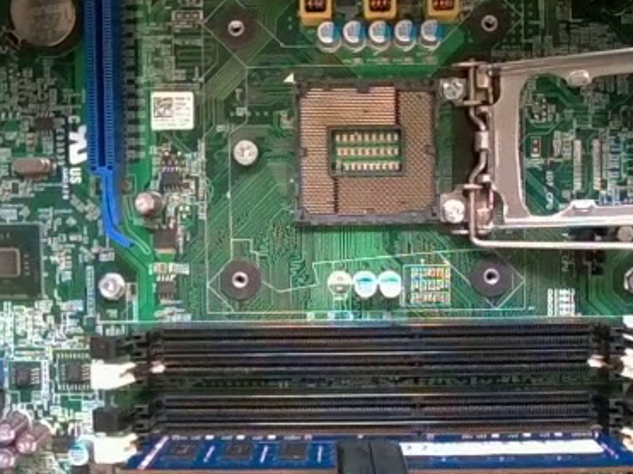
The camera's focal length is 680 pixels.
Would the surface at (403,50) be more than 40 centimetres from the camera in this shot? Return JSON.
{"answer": false}
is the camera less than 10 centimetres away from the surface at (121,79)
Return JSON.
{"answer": false}
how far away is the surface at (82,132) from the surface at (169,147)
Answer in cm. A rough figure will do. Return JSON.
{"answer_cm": 3}
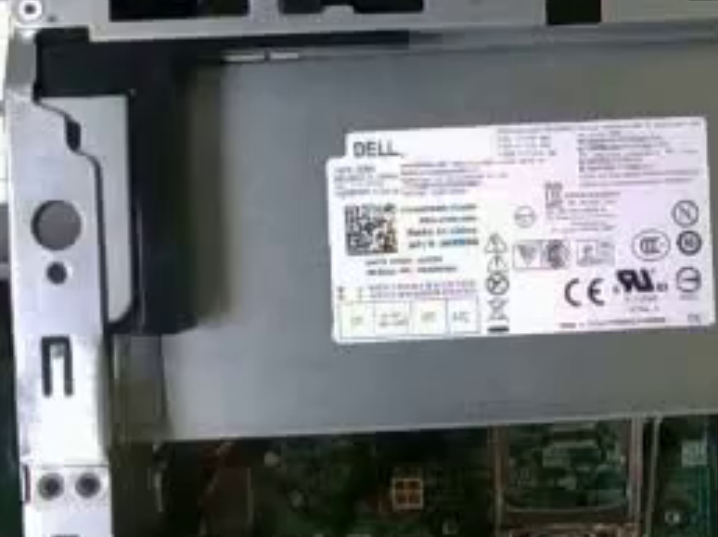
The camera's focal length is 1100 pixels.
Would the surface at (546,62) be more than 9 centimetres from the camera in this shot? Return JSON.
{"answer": true}
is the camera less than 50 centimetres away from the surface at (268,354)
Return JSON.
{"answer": true}
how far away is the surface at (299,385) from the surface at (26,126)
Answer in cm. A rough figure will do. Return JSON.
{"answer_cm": 7}
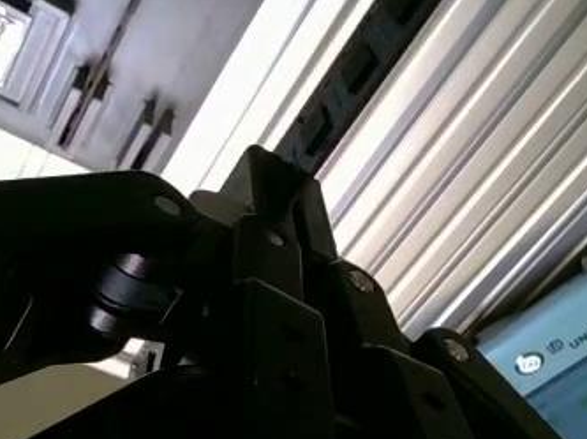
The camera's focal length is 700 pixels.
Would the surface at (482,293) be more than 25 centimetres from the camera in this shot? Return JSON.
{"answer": true}
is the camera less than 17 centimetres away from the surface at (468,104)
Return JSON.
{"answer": false}
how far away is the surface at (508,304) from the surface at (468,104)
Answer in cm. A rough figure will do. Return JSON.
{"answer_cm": 14}
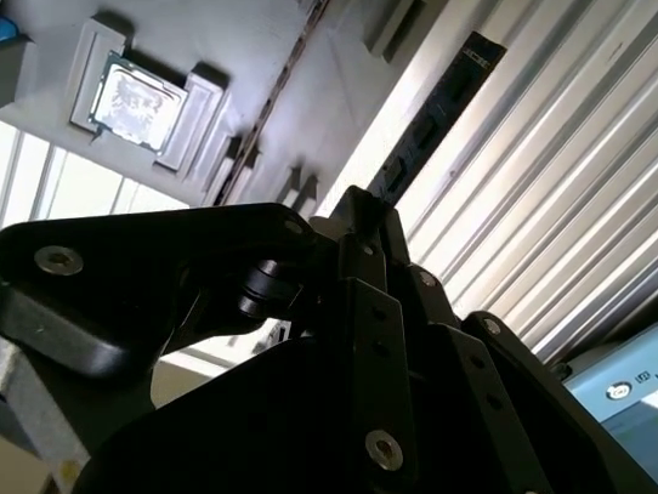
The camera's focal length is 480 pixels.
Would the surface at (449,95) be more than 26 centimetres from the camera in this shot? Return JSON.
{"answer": false}
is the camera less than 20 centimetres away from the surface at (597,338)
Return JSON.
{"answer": false}
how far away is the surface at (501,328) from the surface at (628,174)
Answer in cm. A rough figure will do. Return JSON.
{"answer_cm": 21}
